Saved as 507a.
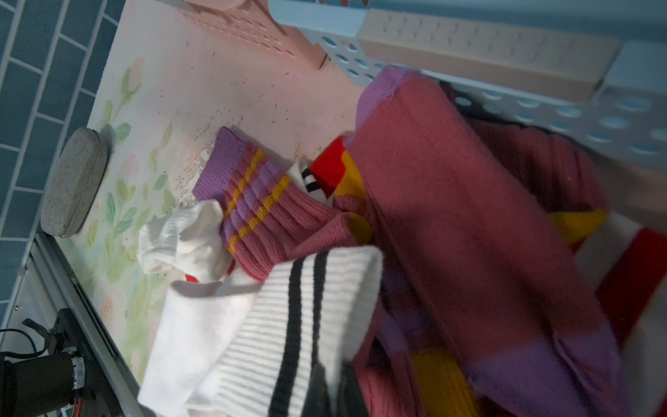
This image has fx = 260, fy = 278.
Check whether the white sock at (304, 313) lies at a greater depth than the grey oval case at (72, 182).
no
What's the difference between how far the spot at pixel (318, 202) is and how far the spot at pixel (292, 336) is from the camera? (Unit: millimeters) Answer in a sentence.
The spot at pixel (318, 202) is 66 mm farther back.
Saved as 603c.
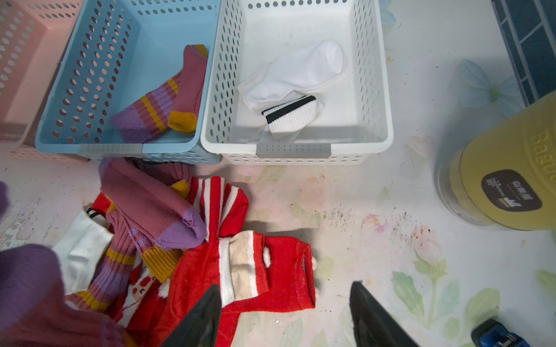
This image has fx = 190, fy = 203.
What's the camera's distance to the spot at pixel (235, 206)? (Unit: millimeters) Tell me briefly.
272 mm.
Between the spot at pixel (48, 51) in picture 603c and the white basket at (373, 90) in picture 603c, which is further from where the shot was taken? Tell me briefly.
The spot at pixel (48, 51) in picture 603c, by depth.
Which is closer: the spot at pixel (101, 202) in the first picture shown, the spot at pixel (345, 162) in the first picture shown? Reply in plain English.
The spot at pixel (345, 162) in the first picture shown, it seems.
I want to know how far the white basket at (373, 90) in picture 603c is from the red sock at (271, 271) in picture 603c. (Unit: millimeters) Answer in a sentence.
I'd say 255 mm.
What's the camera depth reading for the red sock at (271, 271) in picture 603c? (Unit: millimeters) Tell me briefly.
255 mm, roughly.
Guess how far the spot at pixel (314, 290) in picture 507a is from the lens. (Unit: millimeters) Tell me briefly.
Around 111 mm.
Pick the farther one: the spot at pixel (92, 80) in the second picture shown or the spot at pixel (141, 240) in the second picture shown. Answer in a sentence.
It's the spot at pixel (92, 80) in the second picture shown.
